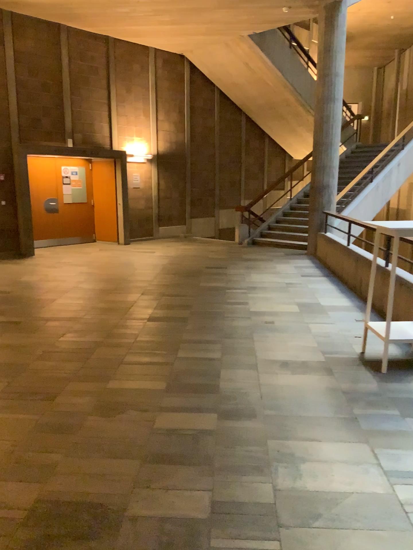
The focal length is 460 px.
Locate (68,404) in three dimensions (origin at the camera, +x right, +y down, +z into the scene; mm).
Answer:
(-943, 931, 3158)

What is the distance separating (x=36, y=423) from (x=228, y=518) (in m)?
1.44

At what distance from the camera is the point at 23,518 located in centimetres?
209

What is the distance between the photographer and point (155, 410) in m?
3.07

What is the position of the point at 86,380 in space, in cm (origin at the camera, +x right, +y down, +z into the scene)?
(-92, 86, 354)

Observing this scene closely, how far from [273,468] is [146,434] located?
80 cm

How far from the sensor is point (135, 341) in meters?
4.37

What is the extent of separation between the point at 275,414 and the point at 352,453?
1.89ft

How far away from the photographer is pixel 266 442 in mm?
2693

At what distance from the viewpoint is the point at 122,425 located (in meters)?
2.88

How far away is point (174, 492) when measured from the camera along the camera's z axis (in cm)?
226

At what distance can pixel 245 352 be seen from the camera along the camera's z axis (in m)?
4.11

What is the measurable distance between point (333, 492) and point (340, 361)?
5.75 feet

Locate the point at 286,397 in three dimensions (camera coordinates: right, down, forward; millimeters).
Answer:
(572, 915, 3258)

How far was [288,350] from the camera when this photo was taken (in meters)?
4.16

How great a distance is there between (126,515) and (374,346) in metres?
2.82

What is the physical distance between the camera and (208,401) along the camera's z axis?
3.19 m
